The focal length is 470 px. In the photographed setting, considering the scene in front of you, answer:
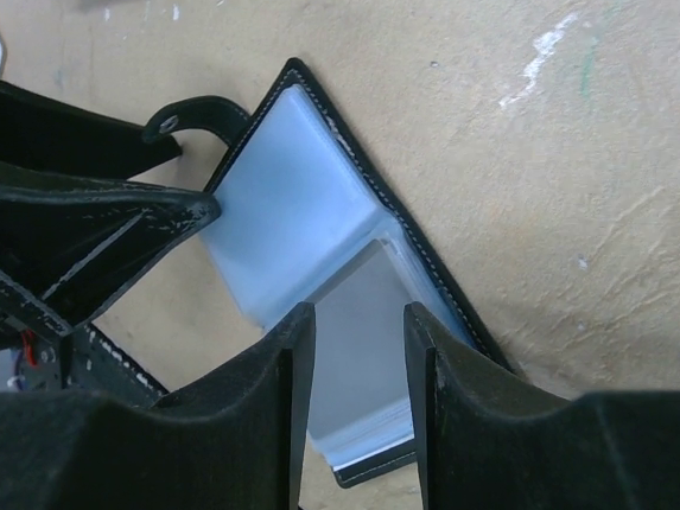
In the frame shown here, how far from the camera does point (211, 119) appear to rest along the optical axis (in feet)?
0.69

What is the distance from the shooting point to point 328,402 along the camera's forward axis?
0.20 meters

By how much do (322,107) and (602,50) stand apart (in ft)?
0.31

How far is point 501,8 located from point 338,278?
10.7 centimetres

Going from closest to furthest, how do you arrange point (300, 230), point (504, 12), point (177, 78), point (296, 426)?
point (296, 426), point (504, 12), point (300, 230), point (177, 78)

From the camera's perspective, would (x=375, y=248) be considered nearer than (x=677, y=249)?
No

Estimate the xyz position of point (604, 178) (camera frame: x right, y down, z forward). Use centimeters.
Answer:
(7.5, -2.2, 12.7)

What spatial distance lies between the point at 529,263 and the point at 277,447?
0.10 metres

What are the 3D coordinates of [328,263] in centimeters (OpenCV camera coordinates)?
(-0.5, 0.4, 18.8)

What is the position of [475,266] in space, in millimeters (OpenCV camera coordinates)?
(46, 4, 157)

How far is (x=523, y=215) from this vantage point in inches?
5.65

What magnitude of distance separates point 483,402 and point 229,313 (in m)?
0.20

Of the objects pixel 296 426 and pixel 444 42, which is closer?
pixel 296 426

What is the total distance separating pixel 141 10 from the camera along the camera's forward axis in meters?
0.26

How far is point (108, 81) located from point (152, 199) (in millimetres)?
148

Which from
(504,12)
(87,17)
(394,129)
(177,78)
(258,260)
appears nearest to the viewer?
(504,12)

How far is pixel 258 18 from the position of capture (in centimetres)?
20.2

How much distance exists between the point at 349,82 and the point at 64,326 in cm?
14.8

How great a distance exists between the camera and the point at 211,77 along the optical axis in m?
0.23

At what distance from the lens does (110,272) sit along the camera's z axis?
200mm

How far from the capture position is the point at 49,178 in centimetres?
16.7

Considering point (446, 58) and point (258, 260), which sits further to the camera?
point (258, 260)

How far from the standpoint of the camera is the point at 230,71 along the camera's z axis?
219 millimetres
